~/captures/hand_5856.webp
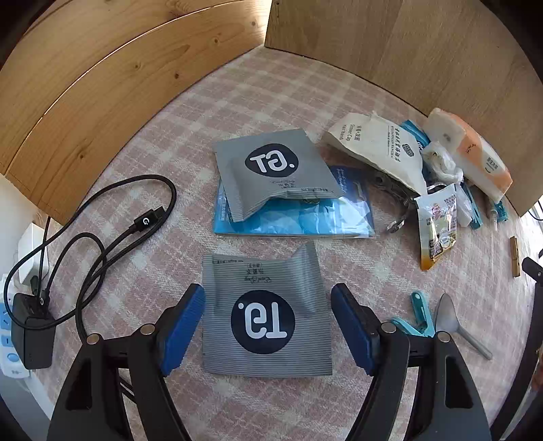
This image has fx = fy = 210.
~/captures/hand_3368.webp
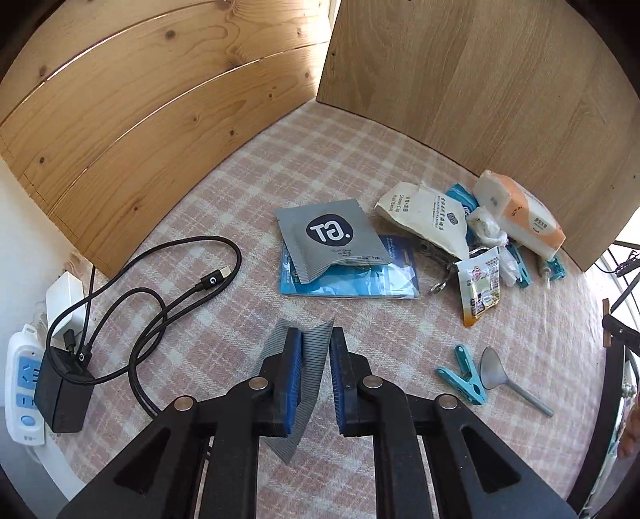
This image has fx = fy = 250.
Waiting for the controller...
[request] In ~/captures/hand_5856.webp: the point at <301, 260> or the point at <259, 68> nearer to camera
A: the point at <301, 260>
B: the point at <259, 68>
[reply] A
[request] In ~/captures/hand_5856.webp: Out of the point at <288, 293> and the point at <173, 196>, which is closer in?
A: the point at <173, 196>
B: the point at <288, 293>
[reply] B
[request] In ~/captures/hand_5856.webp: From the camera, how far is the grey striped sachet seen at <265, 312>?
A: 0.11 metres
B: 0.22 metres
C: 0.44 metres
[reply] A
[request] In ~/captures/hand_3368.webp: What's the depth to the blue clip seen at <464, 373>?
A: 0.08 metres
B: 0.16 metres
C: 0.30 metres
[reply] B
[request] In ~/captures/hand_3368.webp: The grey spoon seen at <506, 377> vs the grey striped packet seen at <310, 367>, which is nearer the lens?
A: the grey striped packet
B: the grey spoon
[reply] A
